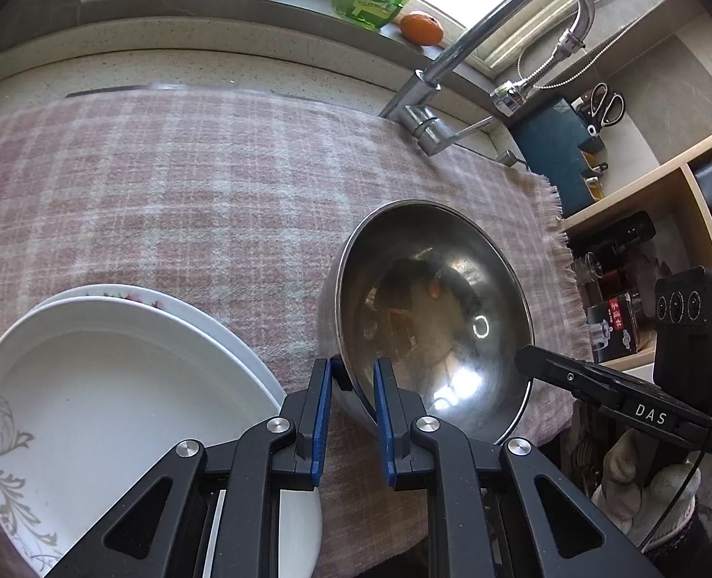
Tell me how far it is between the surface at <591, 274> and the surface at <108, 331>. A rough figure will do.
67 centimeters.
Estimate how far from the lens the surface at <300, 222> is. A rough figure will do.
21 centimeters.
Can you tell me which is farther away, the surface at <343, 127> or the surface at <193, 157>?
The surface at <343, 127>.
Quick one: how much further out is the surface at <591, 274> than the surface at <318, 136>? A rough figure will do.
19 centimeters.
